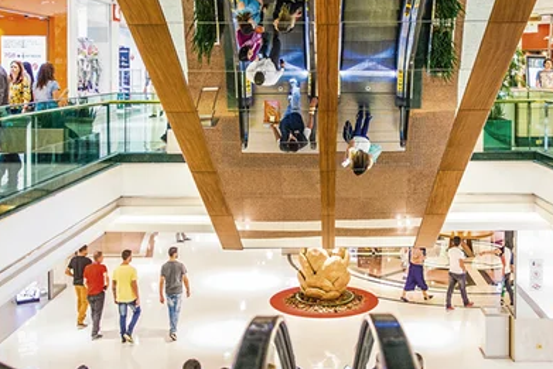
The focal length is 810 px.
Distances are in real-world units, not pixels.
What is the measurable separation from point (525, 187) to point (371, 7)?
21.9ft

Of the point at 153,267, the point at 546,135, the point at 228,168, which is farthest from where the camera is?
the point at 153,267

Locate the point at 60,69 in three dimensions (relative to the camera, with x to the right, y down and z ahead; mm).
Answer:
(-5596, -2963, 21447)

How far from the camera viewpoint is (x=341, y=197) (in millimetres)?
10445

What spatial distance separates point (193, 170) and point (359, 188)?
87.3 inches

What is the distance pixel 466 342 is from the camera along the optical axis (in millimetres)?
13707

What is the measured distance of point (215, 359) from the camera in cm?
1263

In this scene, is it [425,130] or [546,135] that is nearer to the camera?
[425,130]

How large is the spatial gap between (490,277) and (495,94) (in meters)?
12.5

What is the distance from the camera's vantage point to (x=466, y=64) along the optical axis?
7130mm

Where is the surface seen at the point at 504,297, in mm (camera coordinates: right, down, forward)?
(4123, 2048, 14369)

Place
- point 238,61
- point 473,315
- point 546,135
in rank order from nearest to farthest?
point 238,61 → point 546,135 → point 473,315

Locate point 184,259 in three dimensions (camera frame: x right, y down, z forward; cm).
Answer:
(-236, 194, 2093)

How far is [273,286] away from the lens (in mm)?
18000

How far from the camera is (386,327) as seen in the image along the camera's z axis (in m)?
2.61

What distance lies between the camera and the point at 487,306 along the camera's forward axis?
1632 cm

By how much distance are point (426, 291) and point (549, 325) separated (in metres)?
4.19

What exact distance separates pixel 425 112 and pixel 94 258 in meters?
8.25

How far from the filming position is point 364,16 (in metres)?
7.25

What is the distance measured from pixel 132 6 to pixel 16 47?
611 inches

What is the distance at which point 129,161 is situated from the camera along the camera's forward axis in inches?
516

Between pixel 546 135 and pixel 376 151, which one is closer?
pixel 376 151

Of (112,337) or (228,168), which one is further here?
(112,337)
